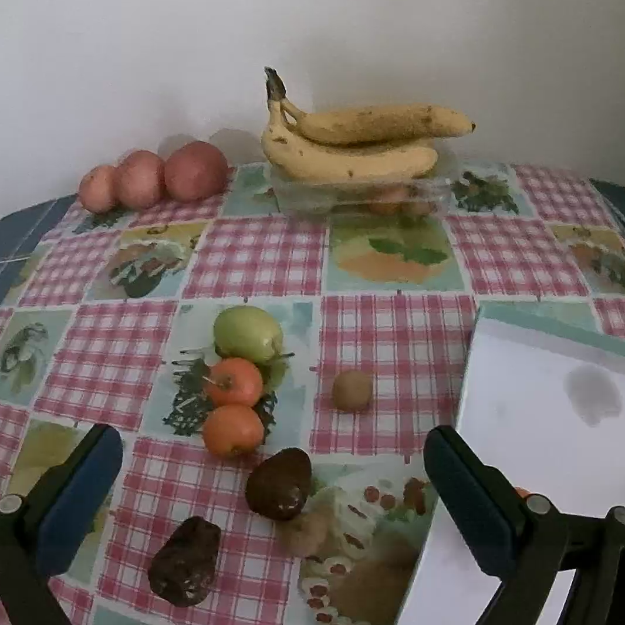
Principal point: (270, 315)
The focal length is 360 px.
Question: in camera coordinates (x right, y up, z forward), what is the position of the kiwi? use centimetres.
Answer: (5.0, -4.0, 21.2)

Question: In the camera's frame, with x right, y up, z forward, what is the (x, y, z) position of the dark avocado in centimetres?
Answer: (0.5, -8.5, 18.0)

Question: Report the vector from the camera to the green apple as three numbers in centimetres, with axes x right, y up, z forward.
Answer: (-1.5, -0.7, 23.8)

